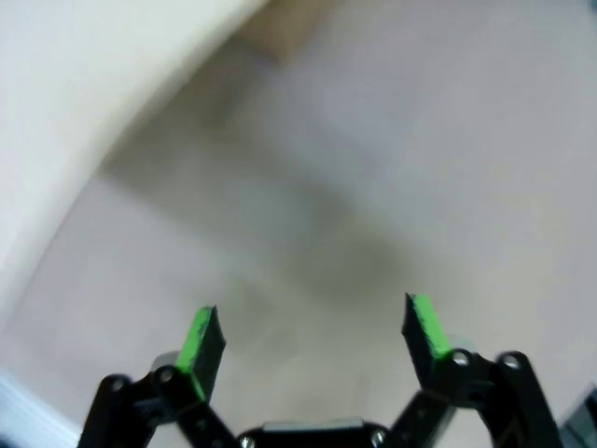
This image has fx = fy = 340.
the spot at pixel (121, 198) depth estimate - 7 in.
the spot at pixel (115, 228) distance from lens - 8 in.
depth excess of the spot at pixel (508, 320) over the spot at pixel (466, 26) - 2 in.
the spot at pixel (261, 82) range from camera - 7 in.
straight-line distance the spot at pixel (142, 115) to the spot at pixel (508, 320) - 12 in.
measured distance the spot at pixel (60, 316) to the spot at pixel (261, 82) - 9 in.
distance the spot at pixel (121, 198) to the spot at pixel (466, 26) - 10 in.
